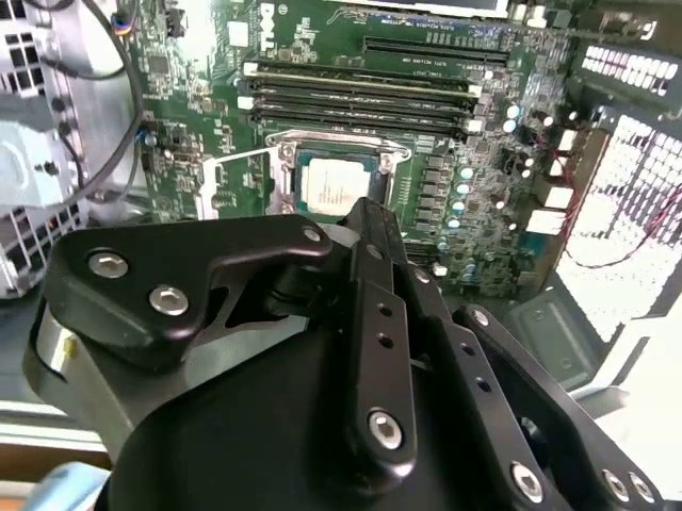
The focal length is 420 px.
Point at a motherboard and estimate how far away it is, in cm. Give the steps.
Position in the image: (302, 106)
Endpoints: (144, 147), (579, 150)
Size in pixels = √((579 - 144)² + (150 - 147)²) = 435 px
Real size ≈ 30.3 cm
Depth = focal length · real size / size in pixels = 420 · 30.3 / 435 = 29.3 cm
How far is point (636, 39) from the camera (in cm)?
20.4
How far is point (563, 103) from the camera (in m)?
0.277
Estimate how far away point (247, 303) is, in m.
0.110
